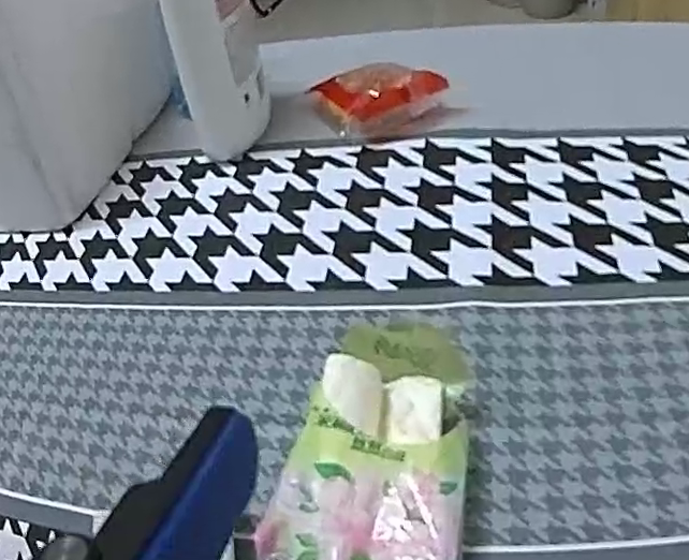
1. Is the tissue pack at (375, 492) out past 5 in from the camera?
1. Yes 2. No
1. Yes
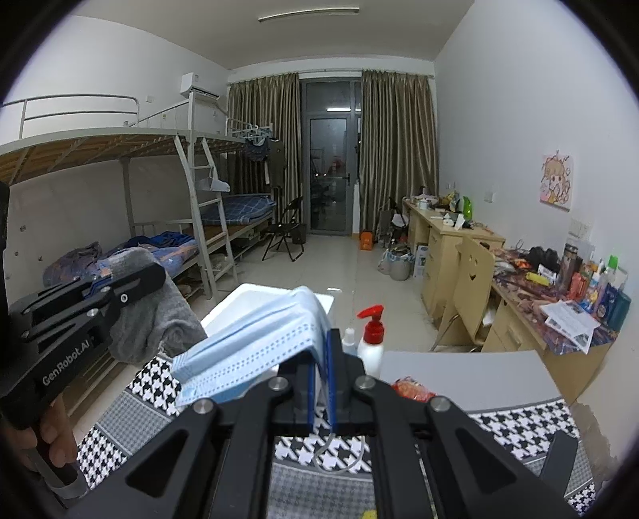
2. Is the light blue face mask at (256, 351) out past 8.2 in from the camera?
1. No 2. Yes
1. No
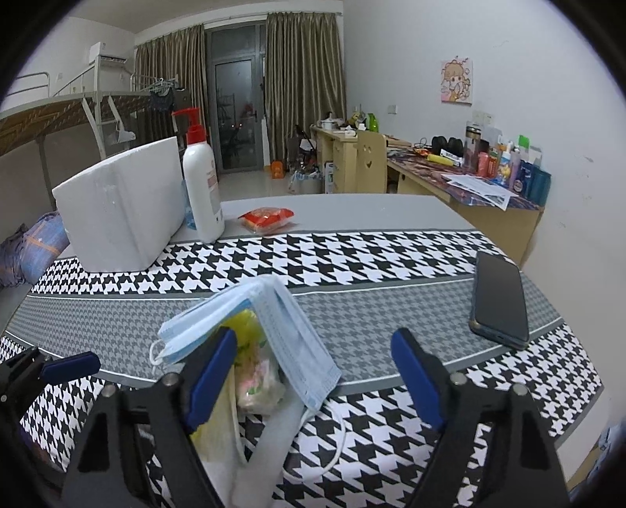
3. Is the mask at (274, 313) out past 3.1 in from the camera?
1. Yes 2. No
1. Yes
